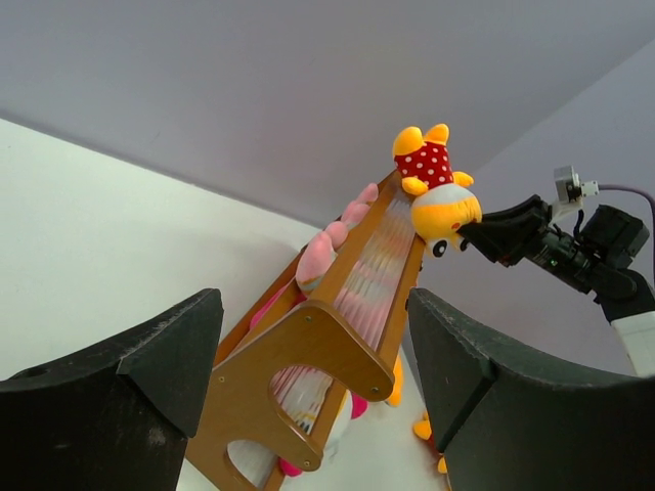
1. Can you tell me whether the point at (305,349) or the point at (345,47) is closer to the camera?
point at (305,349)
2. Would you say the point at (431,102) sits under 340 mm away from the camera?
no
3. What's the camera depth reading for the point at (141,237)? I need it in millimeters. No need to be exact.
614
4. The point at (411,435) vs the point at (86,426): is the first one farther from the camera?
yes
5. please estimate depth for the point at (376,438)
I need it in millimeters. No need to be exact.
731
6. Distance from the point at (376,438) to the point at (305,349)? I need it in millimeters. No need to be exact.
473
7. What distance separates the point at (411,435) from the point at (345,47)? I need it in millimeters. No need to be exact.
732
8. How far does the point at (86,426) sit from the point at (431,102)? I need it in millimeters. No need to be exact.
818
